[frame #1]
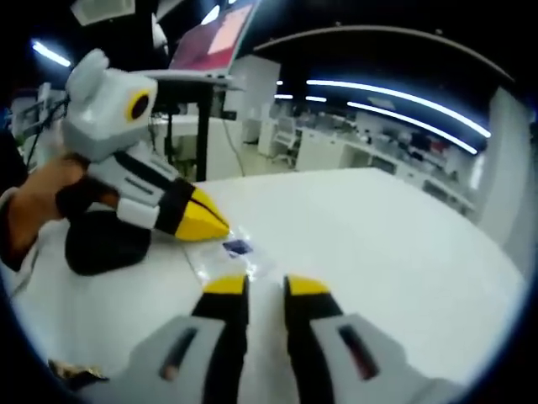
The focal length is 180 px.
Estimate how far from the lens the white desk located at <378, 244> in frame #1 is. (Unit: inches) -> 7.8 inches.
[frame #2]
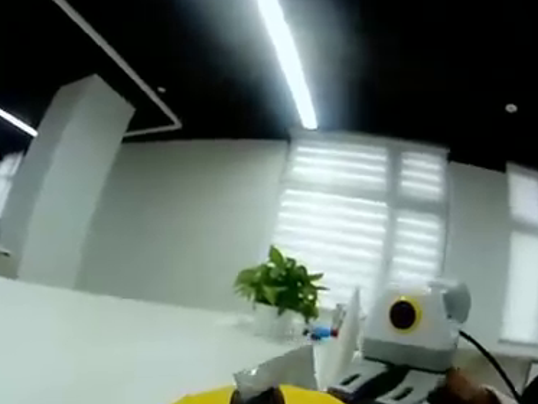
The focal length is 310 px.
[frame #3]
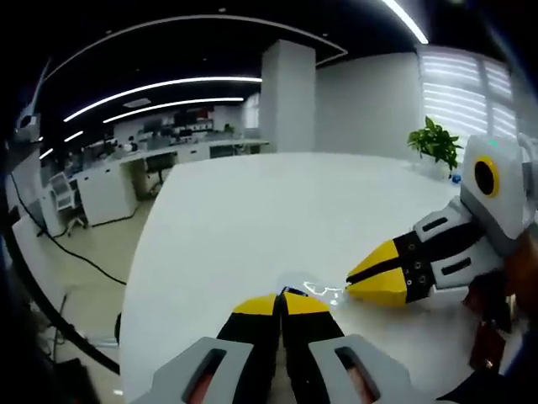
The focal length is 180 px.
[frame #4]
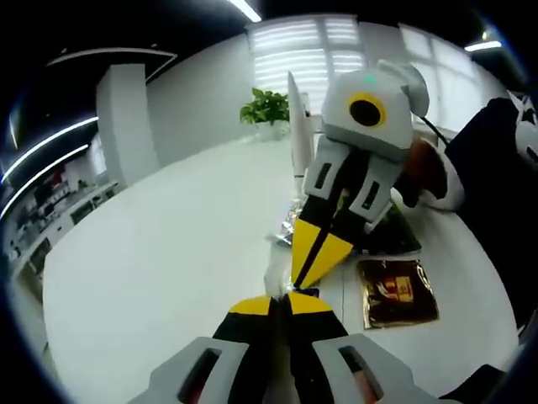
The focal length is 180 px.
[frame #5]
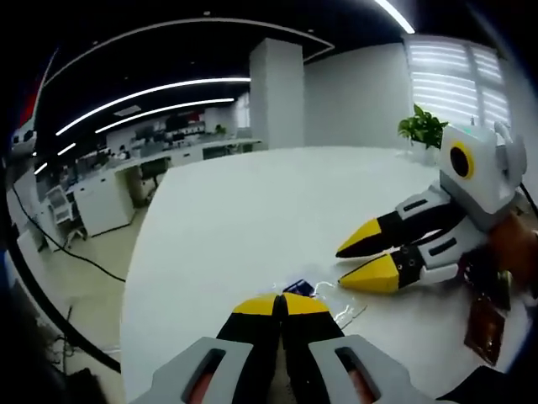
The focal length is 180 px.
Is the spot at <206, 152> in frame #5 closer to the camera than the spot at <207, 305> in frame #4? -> No.
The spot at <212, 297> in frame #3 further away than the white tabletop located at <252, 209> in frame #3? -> No.
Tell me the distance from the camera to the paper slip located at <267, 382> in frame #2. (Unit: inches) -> 4.3 inches.
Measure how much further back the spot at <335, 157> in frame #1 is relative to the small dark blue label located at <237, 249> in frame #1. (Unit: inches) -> 83.5 inches.
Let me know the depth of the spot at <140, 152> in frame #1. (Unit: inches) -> 5.2 inches.
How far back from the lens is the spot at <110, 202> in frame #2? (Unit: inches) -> 131.7 inches.
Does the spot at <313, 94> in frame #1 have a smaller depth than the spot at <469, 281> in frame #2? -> No.
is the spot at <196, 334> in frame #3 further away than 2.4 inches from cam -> Yes.
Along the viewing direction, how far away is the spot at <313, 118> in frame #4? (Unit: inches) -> 84.0 inches.
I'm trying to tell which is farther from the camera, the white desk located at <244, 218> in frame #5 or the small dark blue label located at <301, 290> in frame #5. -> The white desk.
